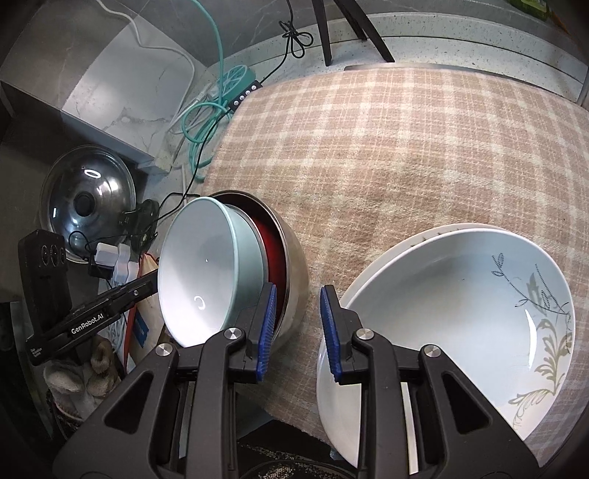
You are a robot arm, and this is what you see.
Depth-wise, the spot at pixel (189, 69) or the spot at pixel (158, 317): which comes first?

The spot at pixel (158, 317).

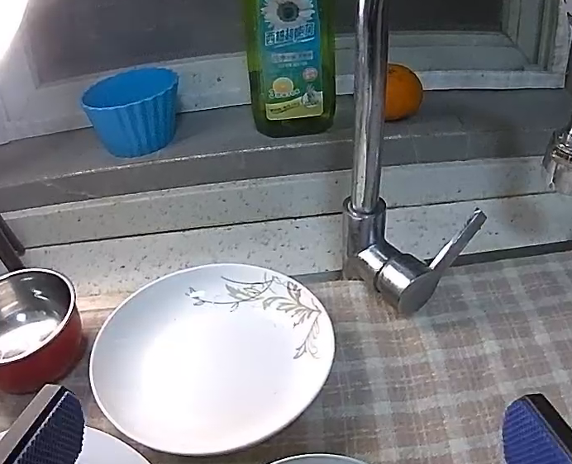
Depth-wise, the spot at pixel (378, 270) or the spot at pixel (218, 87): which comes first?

The spot at pixel (378, 270).

